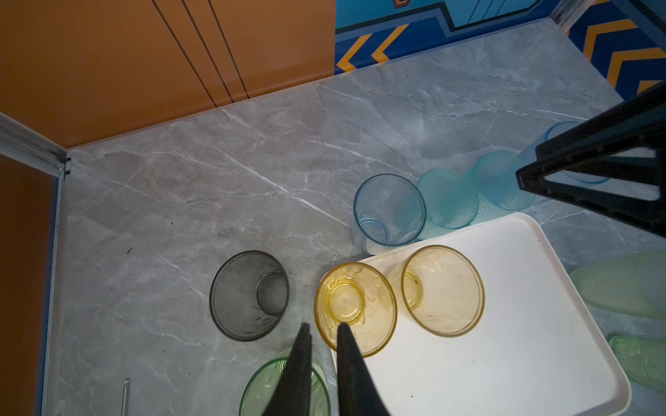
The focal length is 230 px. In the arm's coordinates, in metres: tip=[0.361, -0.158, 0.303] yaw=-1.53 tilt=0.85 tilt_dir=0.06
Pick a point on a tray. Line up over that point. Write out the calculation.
Tray: at (535, 363)
Going straight down, the gripper lands at: (324, 318)
Error right in the image ≈ 0.302 m
Error up in the image ≈ -0.062 m
Image right, in the arm's axes = (cos(yaw), sin(yaw)) = (cos(-1.53), sin(-1.53)) = (0.041, -0.999)
Image up, in the arm's axes = (-sin(yaw), cos(yaw)) = (0.999, 0.041)
Move = error right * image right + error up * image up = 0.302 * (0.041, -0.999) + (-0.062) * (0.999, 0.041) = (-0.050, -0.304) m
New position = tip + move = (0.361, -0.158) + (-0.050, -0.304) = (0.311, -0.462) m
Distance to move = sqrt((-0.050)^2 + (-0.304)^2) = 0.308 m
Already lined up (within 0.02 m)? 0.308 >= 0.02, so no
